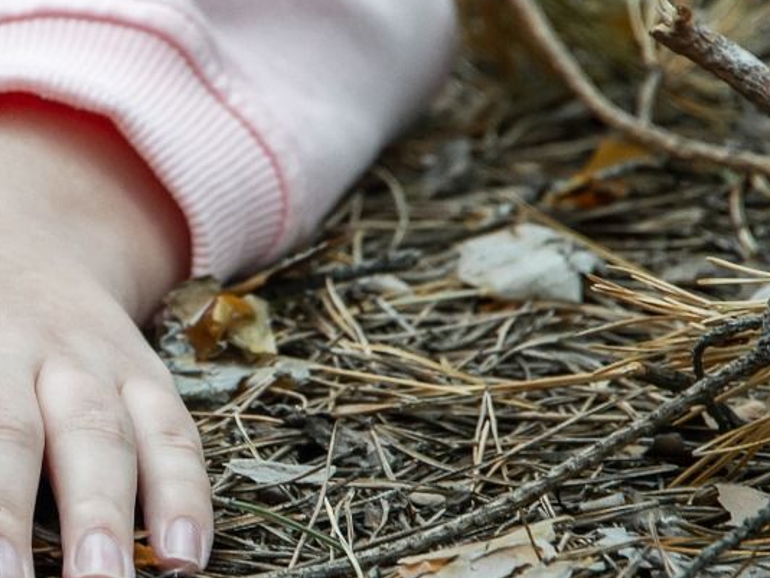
How far is the dried leaf at pixel (480, 549) from where the picture was taken?
[A] 4.265 meters [B] 1.982 meters [C] 0.428 meters [D] 0.921 meters
C
the depth at the small stick at pixel (625, 120)?
[A] 0.573 meters [B] 0.283 meters
A
Please tell me the depth of the ribbed cuff as seen from the camera.
[A] 0.248 meters [B] 0.116 meters [C] 0.528 meters [D] 1.127 meters
C
